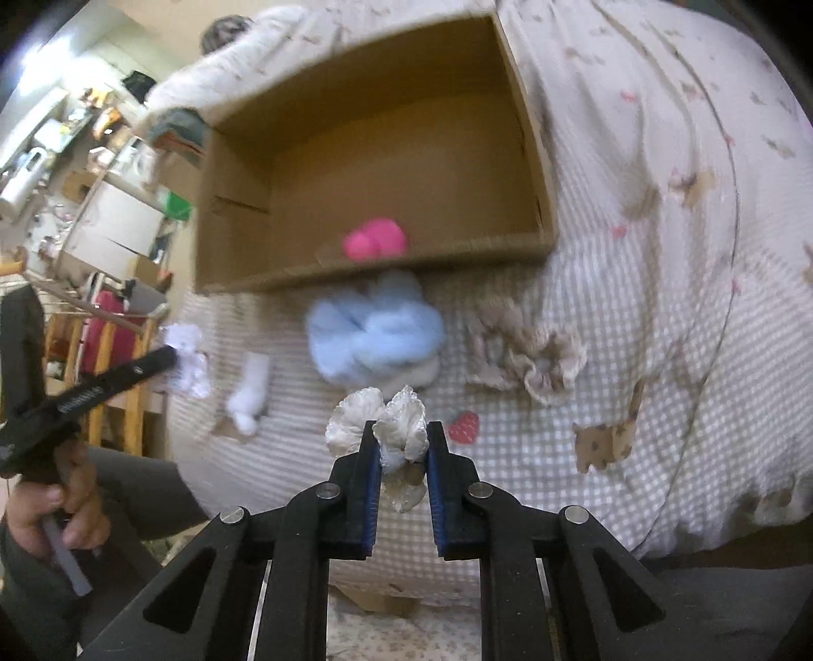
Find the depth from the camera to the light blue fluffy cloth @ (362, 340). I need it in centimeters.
approximately 18.1 cm
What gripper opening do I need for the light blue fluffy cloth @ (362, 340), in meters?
approximately 0.086 m
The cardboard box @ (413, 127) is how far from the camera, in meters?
approximately 0.248 m
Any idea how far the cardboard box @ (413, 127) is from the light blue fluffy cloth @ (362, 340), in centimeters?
approximately 22.6 cm
